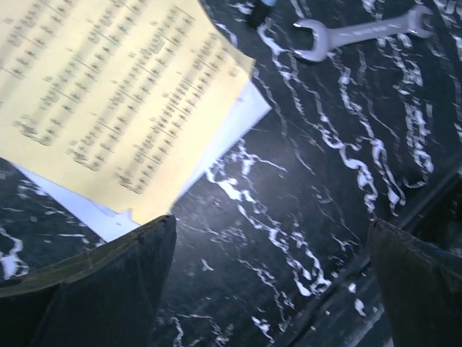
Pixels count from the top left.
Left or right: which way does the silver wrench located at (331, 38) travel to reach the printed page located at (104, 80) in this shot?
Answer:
left
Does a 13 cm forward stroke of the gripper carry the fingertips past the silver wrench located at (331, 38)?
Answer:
Nope.
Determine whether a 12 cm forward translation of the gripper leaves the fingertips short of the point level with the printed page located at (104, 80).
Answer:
Yep.
